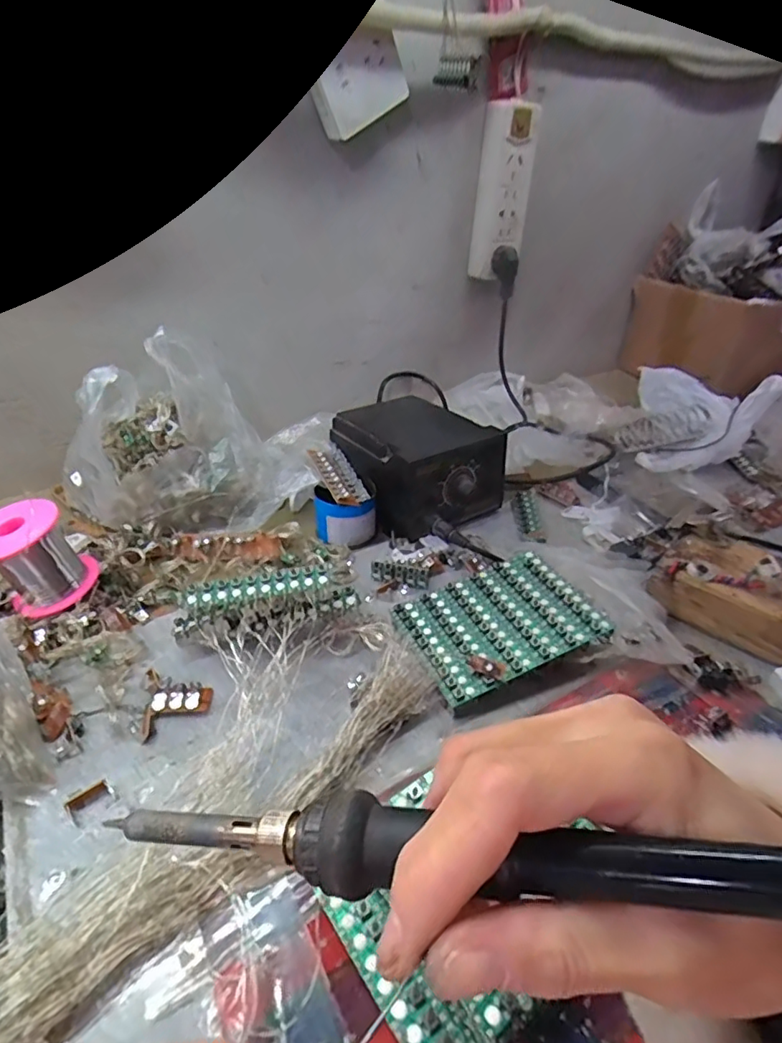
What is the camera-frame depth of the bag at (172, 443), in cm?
49.8
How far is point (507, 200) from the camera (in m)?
0.597
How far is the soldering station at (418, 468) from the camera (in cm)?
53.7
